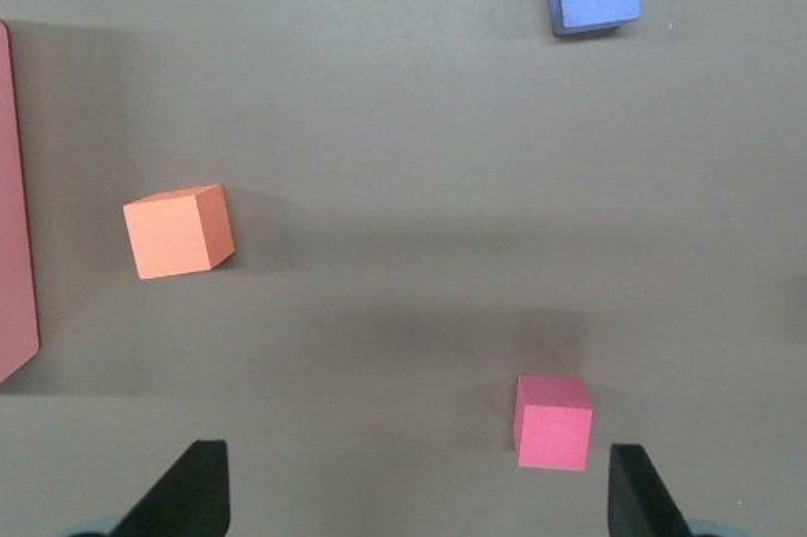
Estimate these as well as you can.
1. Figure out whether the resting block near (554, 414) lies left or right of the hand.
Right
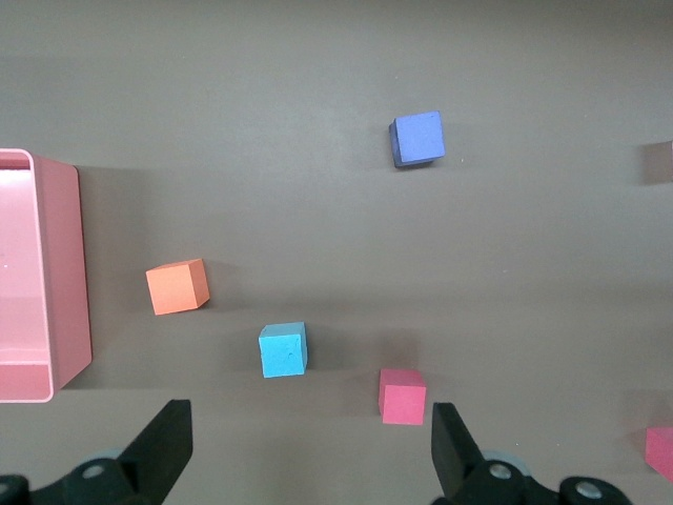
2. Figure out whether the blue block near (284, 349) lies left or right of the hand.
Left
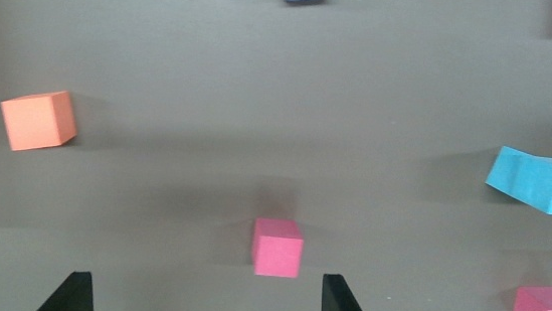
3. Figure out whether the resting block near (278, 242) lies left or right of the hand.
Right
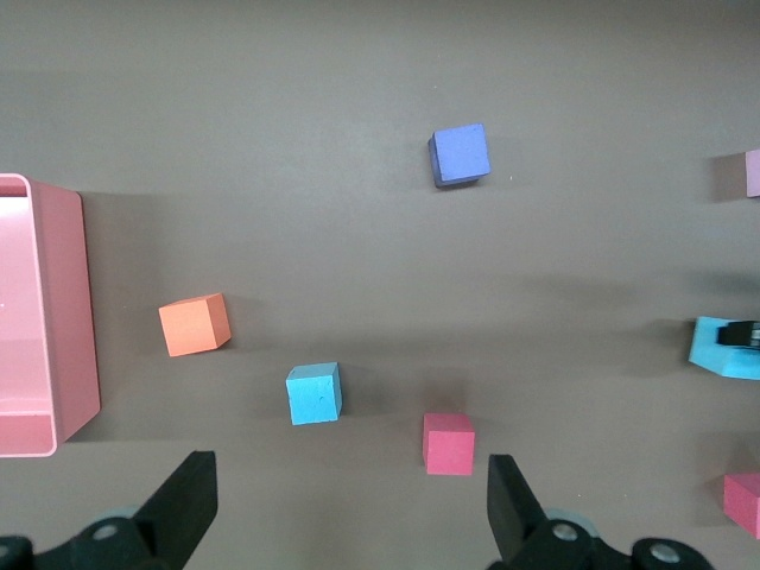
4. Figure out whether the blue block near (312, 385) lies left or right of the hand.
Left
